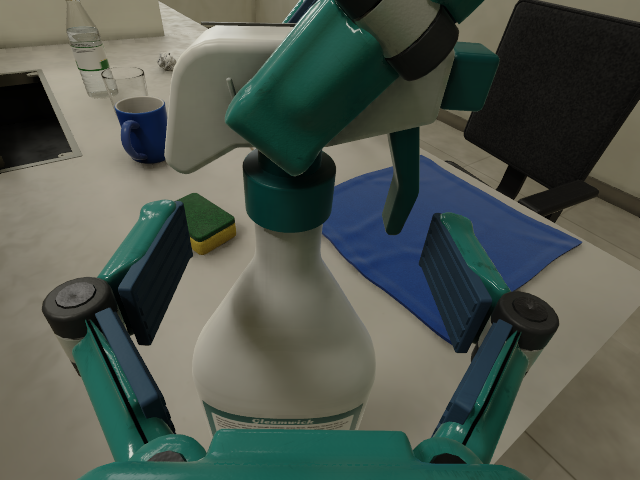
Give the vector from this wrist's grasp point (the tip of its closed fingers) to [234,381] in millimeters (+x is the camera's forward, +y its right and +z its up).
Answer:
(46, -38, -71)

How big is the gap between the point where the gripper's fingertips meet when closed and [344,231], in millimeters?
415

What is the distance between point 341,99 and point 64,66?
1.251 meters

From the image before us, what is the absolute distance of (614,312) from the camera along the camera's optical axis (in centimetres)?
47.1

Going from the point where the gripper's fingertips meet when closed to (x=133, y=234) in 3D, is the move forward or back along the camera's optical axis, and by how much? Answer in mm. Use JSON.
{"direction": "back", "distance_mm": 24}

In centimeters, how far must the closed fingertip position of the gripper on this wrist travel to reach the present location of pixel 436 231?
4.6

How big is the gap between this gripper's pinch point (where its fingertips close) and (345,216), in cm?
44.7

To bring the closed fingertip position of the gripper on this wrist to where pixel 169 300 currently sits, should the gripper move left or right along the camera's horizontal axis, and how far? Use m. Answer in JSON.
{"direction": "left", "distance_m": 0.045}

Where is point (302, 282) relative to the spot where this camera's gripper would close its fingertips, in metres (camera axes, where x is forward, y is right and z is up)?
(0.015, -0.003, -0.018)

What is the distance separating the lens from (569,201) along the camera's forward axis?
82.1 centimetres

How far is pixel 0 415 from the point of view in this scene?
329 millimetres

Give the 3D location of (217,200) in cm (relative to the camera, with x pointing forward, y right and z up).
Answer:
(59.5, -16.6, 6.4)

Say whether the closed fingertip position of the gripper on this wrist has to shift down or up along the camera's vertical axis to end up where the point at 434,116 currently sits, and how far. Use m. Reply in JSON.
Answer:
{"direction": "up", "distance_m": 0.035}

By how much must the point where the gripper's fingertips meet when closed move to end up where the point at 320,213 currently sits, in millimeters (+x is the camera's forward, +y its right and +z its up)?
(-7, 4, 9)

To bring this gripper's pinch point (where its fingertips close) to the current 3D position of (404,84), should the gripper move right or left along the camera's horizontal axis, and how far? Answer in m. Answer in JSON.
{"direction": "right", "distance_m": 0.027}

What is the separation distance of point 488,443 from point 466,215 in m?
0.573

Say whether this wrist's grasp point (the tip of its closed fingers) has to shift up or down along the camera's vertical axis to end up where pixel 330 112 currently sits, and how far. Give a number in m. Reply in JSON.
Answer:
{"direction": "up", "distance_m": 0.031}

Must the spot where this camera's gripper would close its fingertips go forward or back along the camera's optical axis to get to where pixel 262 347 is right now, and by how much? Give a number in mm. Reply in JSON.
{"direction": "forward", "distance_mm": 34}

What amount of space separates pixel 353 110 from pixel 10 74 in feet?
4.059

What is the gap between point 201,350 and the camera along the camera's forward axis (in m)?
0.189
